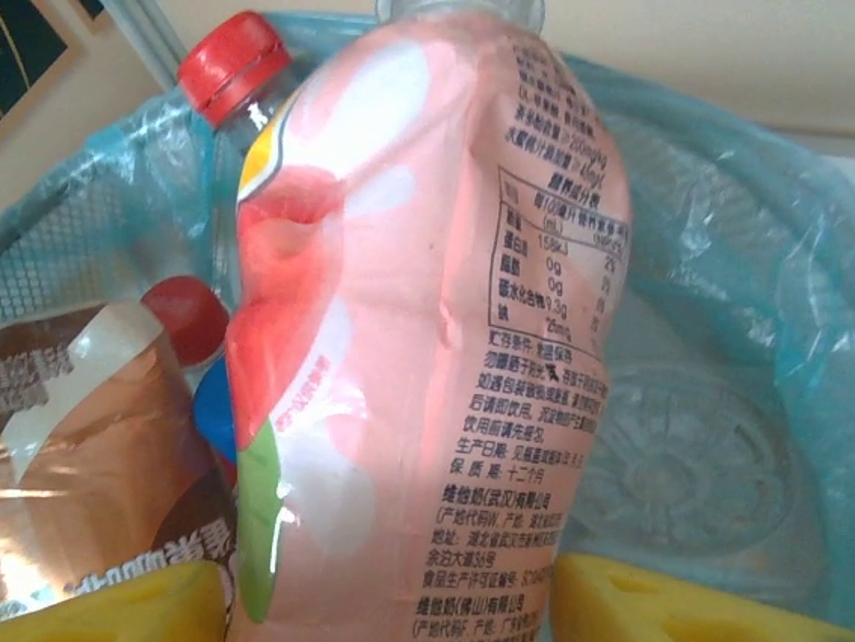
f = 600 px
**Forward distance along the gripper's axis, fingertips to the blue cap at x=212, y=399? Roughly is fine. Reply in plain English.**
The remaining forward travel before the fingers are even with the blue cap at x=212, y=399 is 4 centimeters.

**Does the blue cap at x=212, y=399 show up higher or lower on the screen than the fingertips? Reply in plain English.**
In the image, the blue cap at x=212, y=399 appears higher than the fingertips.

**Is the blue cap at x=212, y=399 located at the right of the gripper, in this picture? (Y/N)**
N

